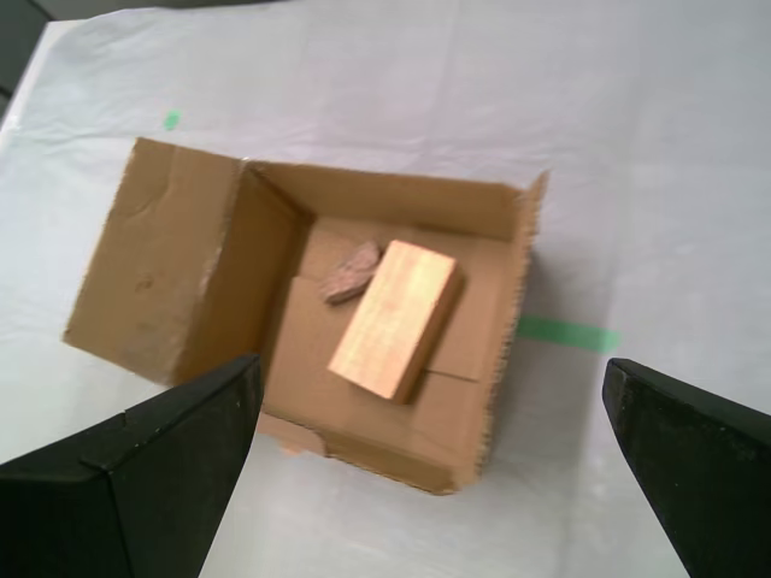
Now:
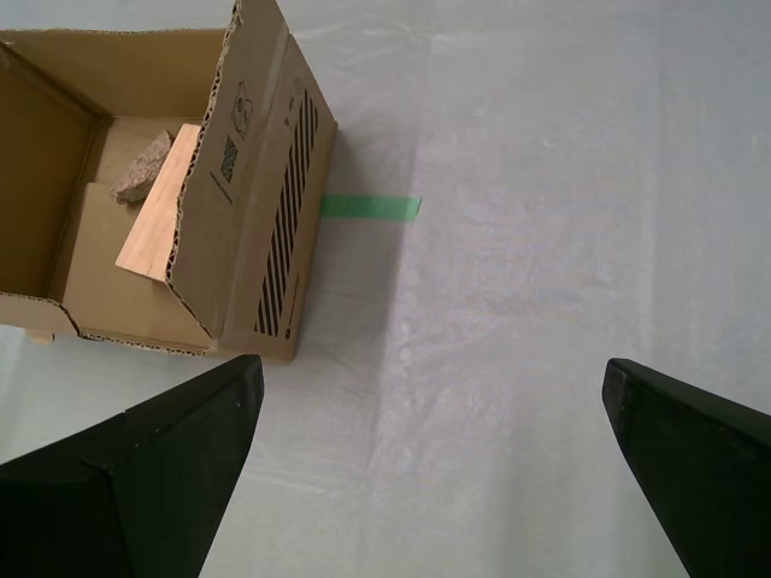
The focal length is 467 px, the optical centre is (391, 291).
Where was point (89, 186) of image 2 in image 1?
[294, 280]
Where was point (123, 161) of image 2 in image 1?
[325, 260]
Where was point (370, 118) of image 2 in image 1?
[564, 243]
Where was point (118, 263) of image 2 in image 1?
[331, 367]
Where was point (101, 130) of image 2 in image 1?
[304, 227]
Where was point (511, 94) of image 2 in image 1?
[715, 233]
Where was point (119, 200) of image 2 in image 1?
[327, 301]
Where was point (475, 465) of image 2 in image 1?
out of view
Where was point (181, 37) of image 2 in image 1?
[418, 181]
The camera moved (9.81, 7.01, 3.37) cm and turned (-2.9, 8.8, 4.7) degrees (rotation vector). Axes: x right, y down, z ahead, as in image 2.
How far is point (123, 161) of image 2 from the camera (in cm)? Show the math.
Match in image 1: (325, 260)
Lens distortion: small
Without the rotation = (325, 260) rotated by (2.9, -8.8, -4.7) degrees = (246, 243)
Shift in x = 246 - 123 = 123 px
Pixels from centre = 246 - 391 = -145 px
Depth = (focal length × move right - pixels from centre × move ahead) / shift = (467 × 9.81 - (-145) × 3.37) / 123 = (4581.27 - (-488.65)) / 123 = 5069.92 / 123 = 41.2 cm
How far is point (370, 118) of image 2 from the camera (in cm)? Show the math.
Match in image 1: (564, 243)
Lens distortion: small
Without the rotation = (564, 243) rotated by (2.9, -8.8, -4.7) degrees = (482, 211)
Shift in x = 482 - 370 = 112 px
Pixels from centre = 482 - 391 = 91 px
Depth = (focal length × move right - pixels from centre × move ahead) / shift = (467 × 9.81 - 91 × 3.37) / 112 = (4581.27 - 306.67) / 112 = 4274.6 / 112 = 38.2 cm
